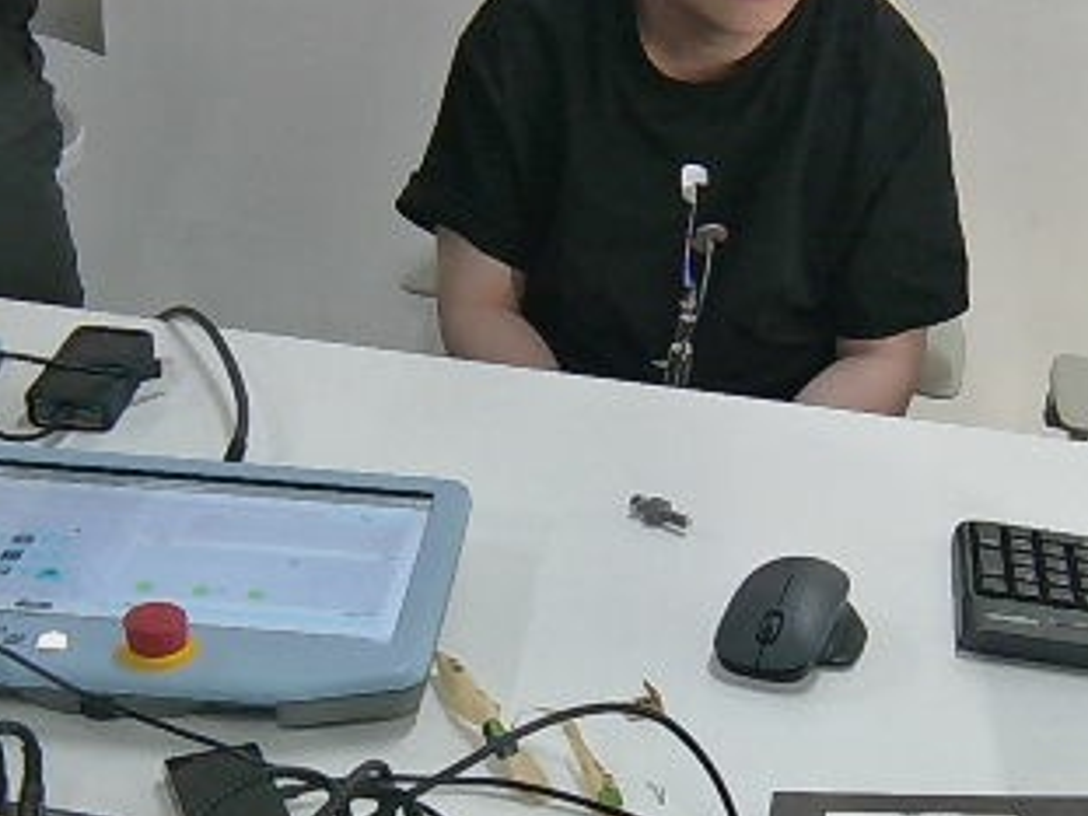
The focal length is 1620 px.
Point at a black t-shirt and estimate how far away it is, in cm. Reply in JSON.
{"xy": [564, 138], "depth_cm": 147.6}
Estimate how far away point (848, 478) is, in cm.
105.9
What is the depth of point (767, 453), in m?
1.08
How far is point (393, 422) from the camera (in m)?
1.07
